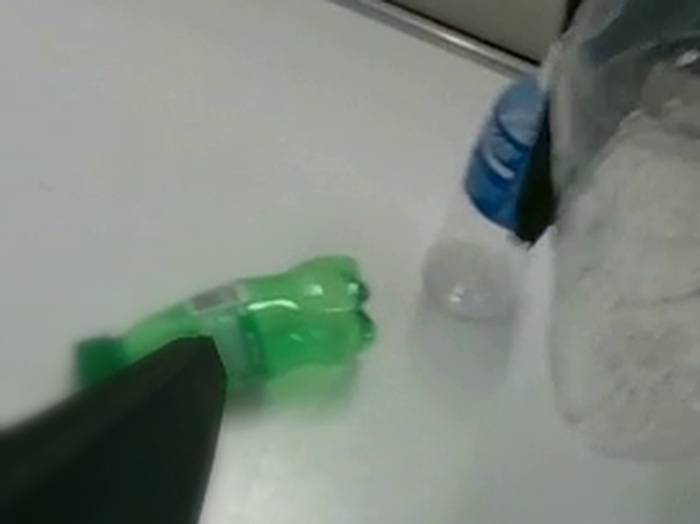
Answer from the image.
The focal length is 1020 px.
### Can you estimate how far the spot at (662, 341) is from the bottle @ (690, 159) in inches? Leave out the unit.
2.3

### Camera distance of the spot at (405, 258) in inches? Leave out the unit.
26.9

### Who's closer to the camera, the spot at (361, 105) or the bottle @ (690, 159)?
bottle @ (690, 159)

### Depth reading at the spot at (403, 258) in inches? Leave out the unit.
26.9

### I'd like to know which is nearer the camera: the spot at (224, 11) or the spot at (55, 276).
spot at (55, 276)

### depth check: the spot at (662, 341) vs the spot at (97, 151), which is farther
spot at (97, 151)

